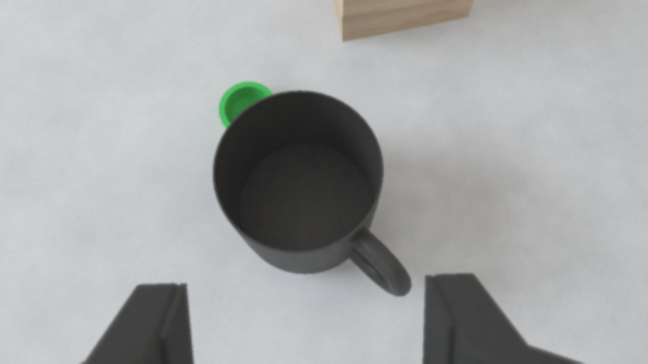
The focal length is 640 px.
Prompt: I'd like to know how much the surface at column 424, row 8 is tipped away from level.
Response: 90°

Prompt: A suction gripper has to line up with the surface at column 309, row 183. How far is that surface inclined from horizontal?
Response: 0°

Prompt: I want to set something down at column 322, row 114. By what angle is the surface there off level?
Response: 89°

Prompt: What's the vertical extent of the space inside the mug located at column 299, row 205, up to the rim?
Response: 65 mm

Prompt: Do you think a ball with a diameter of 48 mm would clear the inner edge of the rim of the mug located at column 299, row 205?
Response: Yes

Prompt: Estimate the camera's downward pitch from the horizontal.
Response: 74°

